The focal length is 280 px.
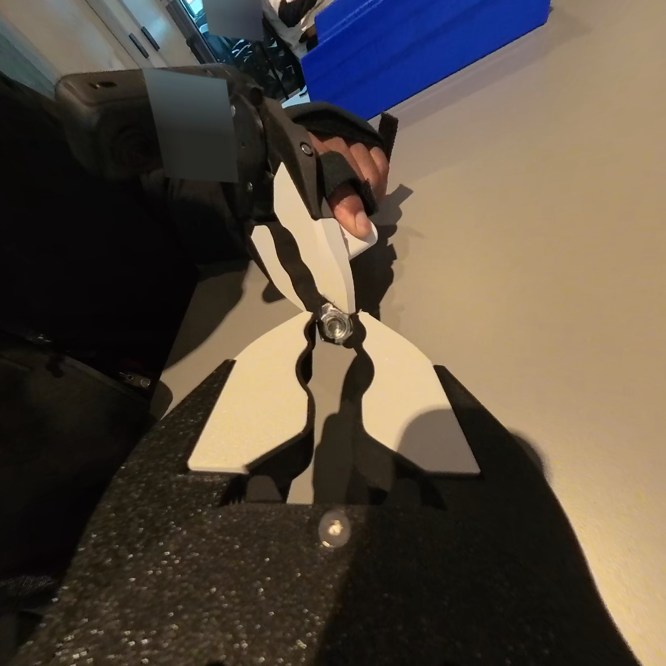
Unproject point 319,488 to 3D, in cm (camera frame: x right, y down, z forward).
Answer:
(-0.8, 9.7, 17.4)

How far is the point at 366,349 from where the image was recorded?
3.88 inches

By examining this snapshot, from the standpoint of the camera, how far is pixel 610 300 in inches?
6.04

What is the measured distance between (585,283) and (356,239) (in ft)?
0.450

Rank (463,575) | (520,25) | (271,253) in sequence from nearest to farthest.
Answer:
(463,575)
(271,253)
(520,25)

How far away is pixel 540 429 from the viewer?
139 mm

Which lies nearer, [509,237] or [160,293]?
[509,237]

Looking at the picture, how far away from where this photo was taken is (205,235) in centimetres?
35.9

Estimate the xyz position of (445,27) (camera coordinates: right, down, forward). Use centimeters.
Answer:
(12.9, -35.0, 32.0)

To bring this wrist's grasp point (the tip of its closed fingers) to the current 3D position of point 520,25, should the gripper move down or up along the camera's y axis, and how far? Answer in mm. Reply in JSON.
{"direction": "up", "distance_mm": 341}

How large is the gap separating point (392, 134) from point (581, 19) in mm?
284

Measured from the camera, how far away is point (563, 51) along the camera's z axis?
0.279 m

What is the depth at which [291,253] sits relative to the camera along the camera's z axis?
0.628 feet

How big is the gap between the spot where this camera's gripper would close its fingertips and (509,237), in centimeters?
15.3

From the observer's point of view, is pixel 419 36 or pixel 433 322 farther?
pixel 419 36

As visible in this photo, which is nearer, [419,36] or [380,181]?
[380,181]

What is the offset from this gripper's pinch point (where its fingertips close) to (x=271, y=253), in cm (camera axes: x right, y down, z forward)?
(-4.2, -4.4, 4.9)

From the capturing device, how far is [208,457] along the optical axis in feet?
0.208

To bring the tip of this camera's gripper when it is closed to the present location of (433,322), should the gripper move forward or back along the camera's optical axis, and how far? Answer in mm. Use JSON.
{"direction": "forward", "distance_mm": 53}

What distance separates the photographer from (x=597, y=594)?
0.045 m

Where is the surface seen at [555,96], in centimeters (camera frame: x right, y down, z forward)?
(20.1, -21.4, 25.3)

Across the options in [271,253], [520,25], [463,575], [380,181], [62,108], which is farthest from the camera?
[520,25]

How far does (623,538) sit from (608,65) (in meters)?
0.362

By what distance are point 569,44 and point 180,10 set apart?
1737 mm

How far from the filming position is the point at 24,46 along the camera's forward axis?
1.557 m

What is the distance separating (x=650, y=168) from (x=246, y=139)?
0.844 ft

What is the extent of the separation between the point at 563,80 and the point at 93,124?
373 millimetres
